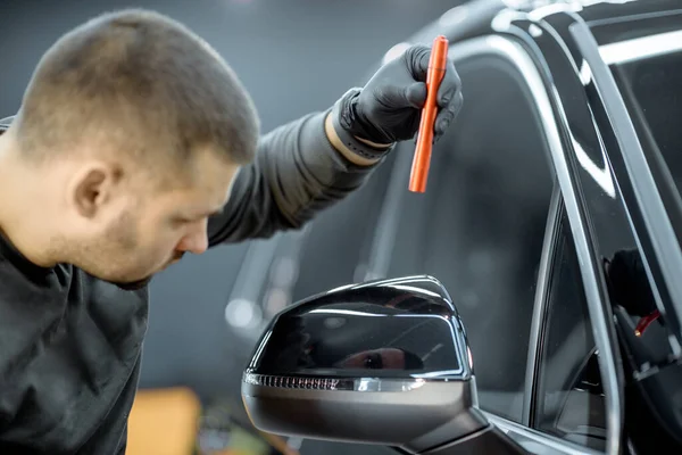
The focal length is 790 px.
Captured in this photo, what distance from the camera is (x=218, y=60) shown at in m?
0.99

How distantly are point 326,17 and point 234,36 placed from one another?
0.44 meters

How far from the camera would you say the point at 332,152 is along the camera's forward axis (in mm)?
1496

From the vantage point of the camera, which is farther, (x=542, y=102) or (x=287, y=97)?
(x=287, y=97)

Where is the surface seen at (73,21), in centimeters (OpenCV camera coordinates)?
(-124, -95, 367)

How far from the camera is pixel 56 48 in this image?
0.98 m

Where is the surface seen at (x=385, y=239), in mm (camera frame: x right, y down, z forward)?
(93, 25, 1644)

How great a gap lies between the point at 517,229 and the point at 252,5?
108 inches

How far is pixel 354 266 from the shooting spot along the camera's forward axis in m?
1.72

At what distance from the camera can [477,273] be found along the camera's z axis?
136 centimetres

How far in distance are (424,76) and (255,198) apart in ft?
1.51

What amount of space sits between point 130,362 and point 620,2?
0.89m

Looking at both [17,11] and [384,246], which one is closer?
[384,246]

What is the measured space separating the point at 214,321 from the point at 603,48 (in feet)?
5.47

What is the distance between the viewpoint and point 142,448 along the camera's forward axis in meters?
2.46

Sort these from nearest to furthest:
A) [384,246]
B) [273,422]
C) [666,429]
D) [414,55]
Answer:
[666,429] → [273,422] → [414,55] → [384,246]

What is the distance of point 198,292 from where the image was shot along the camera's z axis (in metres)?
3.37

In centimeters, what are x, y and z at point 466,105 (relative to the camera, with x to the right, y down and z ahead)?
(25, -24, 156)

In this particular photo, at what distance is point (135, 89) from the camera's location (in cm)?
92

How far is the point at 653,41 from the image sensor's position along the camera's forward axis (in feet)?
3.35

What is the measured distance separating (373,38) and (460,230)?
243 centimetres

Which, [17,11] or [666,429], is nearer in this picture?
[666,429]

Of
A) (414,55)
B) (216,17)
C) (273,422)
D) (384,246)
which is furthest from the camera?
(216,17)
